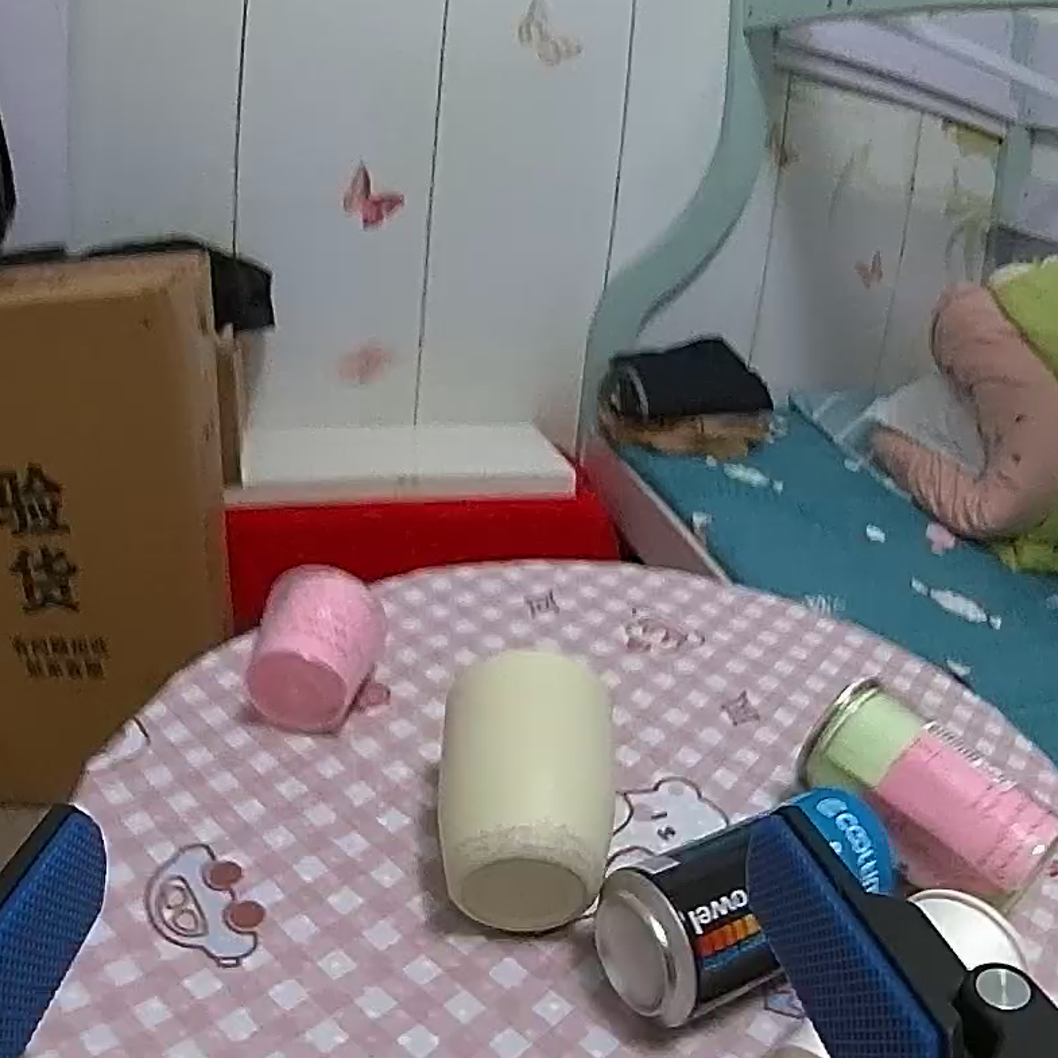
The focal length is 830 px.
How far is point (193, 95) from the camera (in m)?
1.384
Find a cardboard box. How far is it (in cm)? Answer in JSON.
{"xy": [46, 403], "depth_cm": 94.2}
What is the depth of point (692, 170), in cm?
160.8
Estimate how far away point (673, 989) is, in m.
0.253
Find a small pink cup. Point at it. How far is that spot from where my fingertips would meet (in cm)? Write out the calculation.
Where the fingertips would meet: at (425, 796), depth ≈ 13.1 cm
Small pink cup: at (324, 628), depth ≈ 42.1 cm
Forward = object depth - fingertip depth = 42.1 - 13.1 = 29.0 cm
Right of the fingertips ≈ -5.2 cm
Down from the fingertips ≈ -1.0 cm
Straight-line distance = sqrt(forward^2 + right^2 + down^2) = sqrt(29.0^2 + (-5.2)^2 + (-1.0)^2) = 29.5 cm
